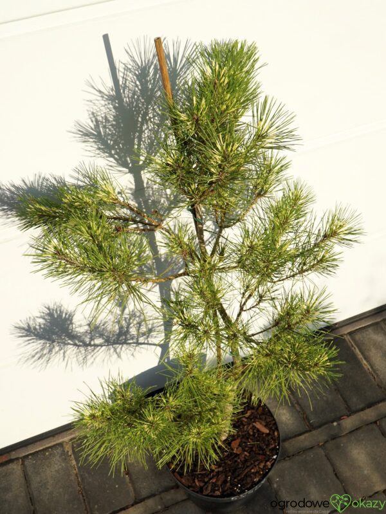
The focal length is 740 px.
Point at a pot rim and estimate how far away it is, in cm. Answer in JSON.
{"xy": [238, 496], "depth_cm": 144.0}
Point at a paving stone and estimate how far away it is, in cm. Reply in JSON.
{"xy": [356, 379], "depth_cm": 173.2}
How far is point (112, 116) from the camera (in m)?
1.24
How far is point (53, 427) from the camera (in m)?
1.68
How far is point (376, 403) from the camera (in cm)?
169.1
